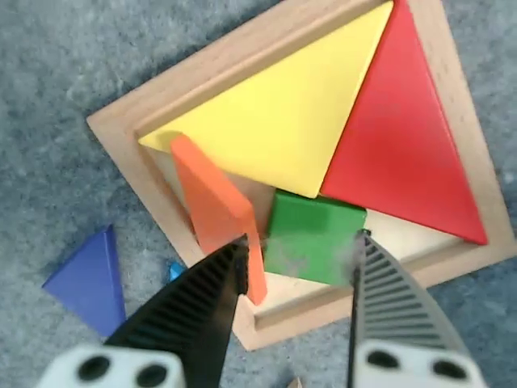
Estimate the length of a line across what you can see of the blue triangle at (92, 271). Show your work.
Actual span ≈ 3.3 cm
Endpoints: (74, 253), (125, 304)
Span in the image = √((125 − 74)² + (304 − 253)²) = 72 px
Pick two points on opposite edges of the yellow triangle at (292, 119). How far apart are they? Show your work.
Actual span ≈ 4.3 cm
Endpoints: (264, 69), (323, 176)
Span in the image = √((323 − 264)² + (176 − 69)²) = 122 px
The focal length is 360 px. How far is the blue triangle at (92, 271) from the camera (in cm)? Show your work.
Depth = focal length × actual span / span in the image = 360 × 3.3 / 72 = 16.5 cm
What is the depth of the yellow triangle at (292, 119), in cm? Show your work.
Depth = focal length × actual span / span in the image = 360 × 4.3 / 122 = 12.7 cm
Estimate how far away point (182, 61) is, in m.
0.121
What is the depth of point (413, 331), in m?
0.081
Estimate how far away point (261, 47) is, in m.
0.118
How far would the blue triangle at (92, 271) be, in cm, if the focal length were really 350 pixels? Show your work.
Depth = focal length × actual span / span in the image = 350 × 3.3 / 72 = 16.0 cm
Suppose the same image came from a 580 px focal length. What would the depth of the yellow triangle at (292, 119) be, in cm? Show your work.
Depth = focal length × actual span / span in the image = 580 × 4.3 / 122 = 20.4 cm
